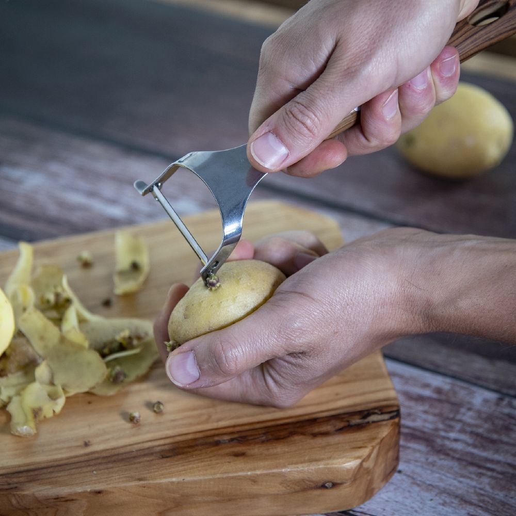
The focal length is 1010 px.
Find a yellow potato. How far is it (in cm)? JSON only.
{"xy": [223, 300], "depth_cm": 49.4}
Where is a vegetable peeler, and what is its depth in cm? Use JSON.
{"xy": [225, 192], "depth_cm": 49.3}
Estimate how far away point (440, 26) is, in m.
0.492
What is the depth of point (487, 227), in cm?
69.4
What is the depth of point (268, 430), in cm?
50.4
